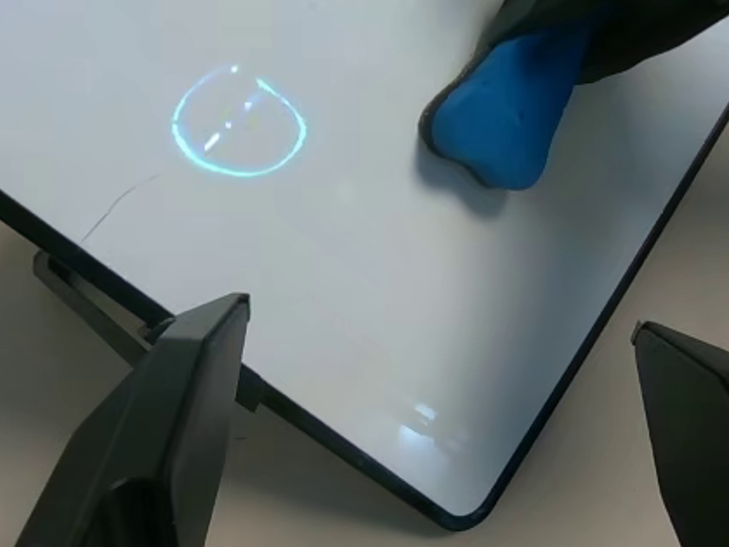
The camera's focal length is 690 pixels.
[INFO] viewer distance to the spot at (589, 52): 22.1 cm
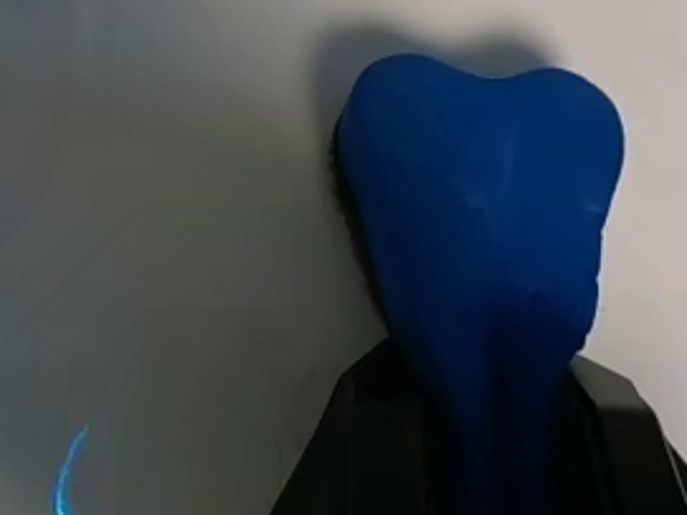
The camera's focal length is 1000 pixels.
[INFO] viewer distance to the blue eraser @ (487, 216): 12.4 cm
